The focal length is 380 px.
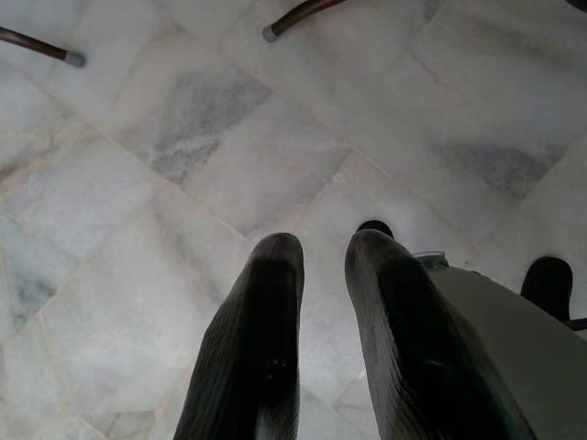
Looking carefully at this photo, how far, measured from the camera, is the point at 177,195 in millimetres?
698

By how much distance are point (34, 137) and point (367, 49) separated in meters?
0.67

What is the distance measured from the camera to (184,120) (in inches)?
27.49

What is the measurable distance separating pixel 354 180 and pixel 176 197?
1.091ft

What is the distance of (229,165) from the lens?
0.69 metres

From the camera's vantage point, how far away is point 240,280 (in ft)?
0.30

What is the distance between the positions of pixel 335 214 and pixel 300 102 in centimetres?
21.6

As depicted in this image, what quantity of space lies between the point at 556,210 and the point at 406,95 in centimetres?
32.4

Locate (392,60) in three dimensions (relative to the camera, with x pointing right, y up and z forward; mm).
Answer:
(170, 289, 662)

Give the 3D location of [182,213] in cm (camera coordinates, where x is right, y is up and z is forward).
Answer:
(-21.4, 1.7, 69.6)

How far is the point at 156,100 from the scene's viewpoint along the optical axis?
2.316 feet

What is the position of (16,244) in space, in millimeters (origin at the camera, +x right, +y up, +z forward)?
(-561, -44, 735)

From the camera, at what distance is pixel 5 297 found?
737 mm

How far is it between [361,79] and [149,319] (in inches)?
23.50

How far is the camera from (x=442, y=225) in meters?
0.65

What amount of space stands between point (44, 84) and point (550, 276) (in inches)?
39.74

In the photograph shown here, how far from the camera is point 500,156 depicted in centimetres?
64.3

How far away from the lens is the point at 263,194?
0.68 metres
